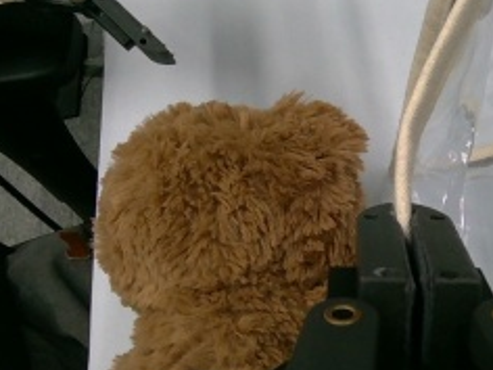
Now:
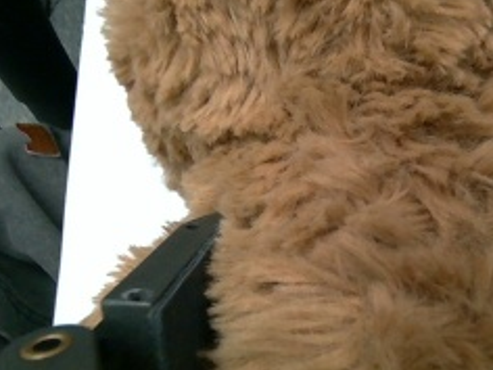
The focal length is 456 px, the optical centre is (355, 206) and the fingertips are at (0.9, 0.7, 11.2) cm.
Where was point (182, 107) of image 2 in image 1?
[131, 292]
